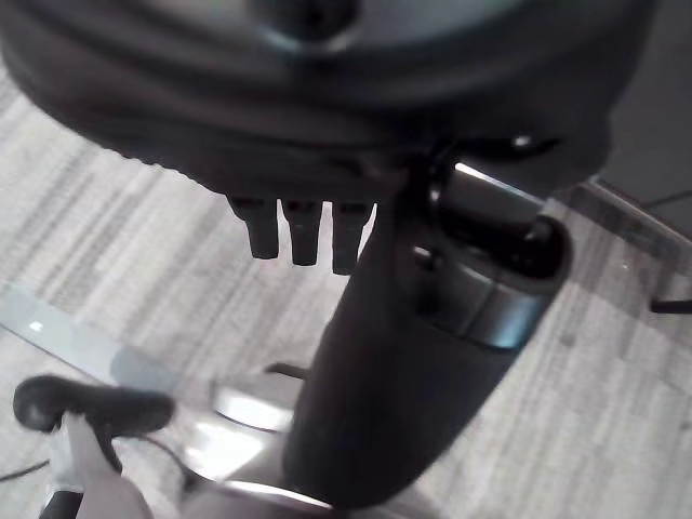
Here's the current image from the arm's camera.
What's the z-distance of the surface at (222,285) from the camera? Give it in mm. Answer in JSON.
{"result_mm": 605}

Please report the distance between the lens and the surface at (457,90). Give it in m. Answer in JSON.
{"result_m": 0.045}

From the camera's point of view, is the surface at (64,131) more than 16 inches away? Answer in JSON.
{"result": true}

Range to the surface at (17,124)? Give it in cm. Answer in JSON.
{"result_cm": 59.7}

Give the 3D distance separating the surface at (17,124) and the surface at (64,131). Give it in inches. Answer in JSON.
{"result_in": 3.5}

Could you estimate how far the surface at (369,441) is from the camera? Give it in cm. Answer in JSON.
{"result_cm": 8.7}

